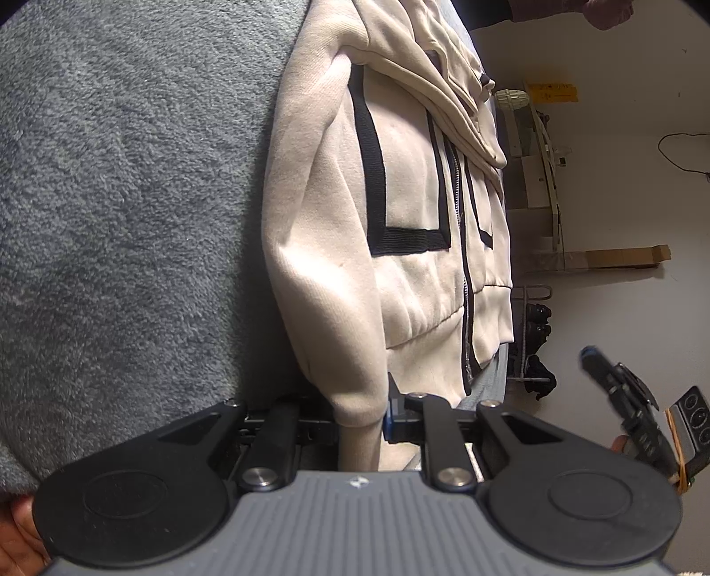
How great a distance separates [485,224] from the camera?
418mm

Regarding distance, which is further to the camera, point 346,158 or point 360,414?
point 346,158

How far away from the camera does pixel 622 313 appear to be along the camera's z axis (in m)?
1.400

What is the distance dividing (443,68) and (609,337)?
69.61 inches

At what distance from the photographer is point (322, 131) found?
121 millimetres

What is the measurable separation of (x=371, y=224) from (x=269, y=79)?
0.095 m

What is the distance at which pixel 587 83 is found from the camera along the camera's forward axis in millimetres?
1187

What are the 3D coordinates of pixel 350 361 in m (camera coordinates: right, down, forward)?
(-0.002, 0.019, 0.111)

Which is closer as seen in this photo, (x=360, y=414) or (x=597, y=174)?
(x=360, y=414)

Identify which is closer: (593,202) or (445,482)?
(445,482)

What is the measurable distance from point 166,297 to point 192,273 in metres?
0.013

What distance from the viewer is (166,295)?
100 millimetres

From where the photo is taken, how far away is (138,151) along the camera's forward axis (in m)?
0.079

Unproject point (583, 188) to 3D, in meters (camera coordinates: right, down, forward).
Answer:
(1.325, -0.683, 1.535)

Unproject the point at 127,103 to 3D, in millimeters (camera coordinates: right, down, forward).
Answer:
(-72, -64, 71)

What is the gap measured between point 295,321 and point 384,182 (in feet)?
0.368

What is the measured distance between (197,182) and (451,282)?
0.712 ft

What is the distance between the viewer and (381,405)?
0.112m

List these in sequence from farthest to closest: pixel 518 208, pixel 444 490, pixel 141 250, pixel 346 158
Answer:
1. pixel 518 208
2. pixel 346 158
3. pixel 141 250
4. pixel 444 490

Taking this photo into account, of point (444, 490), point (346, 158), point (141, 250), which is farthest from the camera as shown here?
point (346, 158)

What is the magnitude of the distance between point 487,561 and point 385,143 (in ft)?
0.670

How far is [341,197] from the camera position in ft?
0.422

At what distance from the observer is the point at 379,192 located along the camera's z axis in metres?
0.182
